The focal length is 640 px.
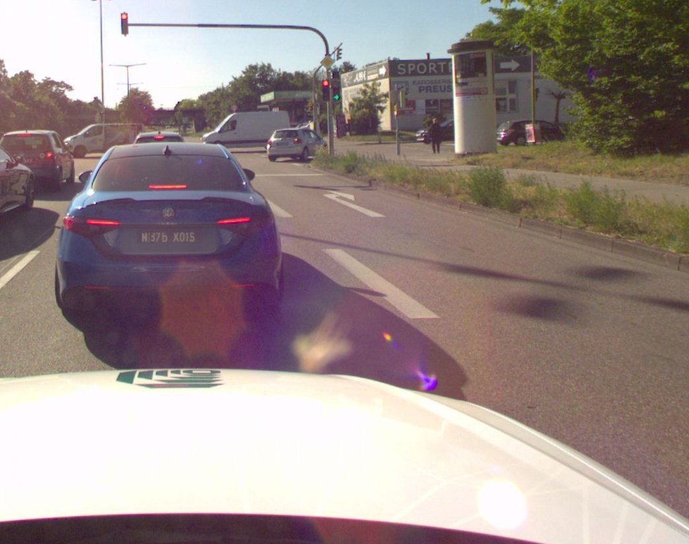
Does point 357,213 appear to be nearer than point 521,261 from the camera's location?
No

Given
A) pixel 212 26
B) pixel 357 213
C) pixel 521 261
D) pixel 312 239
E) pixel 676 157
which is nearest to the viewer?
pixel 521 261

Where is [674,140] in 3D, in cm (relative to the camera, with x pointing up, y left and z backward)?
(306, -697, -1651)

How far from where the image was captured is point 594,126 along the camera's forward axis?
18.3 meters

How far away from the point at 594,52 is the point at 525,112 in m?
43.8

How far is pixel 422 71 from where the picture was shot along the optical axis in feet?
186

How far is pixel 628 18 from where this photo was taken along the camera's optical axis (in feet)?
50.5

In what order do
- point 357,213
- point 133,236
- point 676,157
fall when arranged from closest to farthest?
point 133,236 < point 357,213 < point 676,157

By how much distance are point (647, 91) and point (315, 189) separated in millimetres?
7663

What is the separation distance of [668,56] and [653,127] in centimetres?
210

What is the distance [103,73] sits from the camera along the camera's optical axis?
181 ft

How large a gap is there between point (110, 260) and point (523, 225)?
25.6ft

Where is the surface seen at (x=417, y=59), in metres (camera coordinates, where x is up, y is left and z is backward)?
(17.96, -5.98, -56.42)

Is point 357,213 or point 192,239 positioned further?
point 357,213

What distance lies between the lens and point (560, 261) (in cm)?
828

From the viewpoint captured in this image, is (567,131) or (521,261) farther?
(567,131)

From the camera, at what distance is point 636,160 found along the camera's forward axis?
54.5 ft

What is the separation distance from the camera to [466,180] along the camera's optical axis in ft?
42.1

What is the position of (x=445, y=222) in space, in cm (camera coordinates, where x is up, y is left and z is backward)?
(82, -146, -1110)

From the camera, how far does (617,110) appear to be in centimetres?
1647

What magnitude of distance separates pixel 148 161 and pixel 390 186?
11.9 m

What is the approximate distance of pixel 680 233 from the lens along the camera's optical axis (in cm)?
834

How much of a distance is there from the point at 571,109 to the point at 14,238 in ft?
48.6
